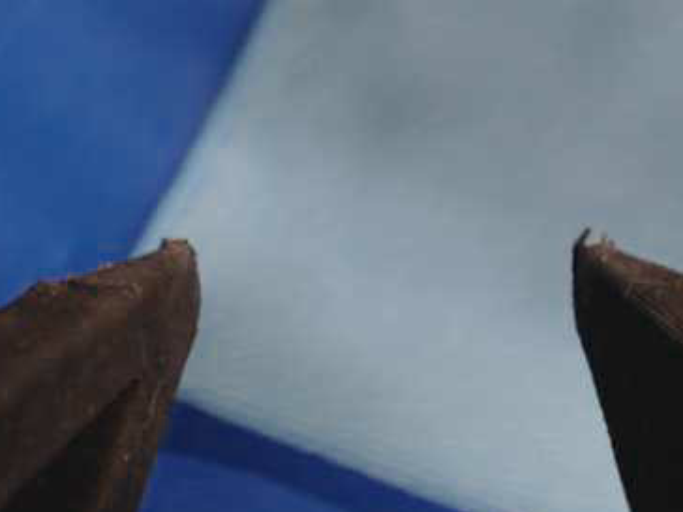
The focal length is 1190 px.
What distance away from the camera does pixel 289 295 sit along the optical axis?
26.8cm

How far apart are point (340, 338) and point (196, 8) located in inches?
3.99

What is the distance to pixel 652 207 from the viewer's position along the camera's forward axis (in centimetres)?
26.7

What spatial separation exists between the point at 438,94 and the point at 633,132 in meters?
0.05

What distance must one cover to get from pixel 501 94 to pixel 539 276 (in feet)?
0.16

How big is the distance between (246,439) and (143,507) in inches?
1.00

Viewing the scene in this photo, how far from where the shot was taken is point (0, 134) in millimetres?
297

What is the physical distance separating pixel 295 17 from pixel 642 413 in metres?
0.19

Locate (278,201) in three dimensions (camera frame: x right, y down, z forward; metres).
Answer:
(-0.015, -0.013, 0.279)

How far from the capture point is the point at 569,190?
0.27 m

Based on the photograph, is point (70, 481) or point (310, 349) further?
point (310, 349)

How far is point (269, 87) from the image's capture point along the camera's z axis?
294 mm

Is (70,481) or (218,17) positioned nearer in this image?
(70,481)

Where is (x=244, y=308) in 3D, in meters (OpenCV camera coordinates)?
(-0.022, 0.012, 0.267)

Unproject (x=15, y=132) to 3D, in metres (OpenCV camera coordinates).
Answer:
(-0.080, -0.031, 0.296)

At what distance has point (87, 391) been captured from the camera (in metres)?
0.12

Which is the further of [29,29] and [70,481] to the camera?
[29,29]

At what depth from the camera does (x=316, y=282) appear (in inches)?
10.57

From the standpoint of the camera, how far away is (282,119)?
0.29 meters

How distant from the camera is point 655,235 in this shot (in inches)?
10.38
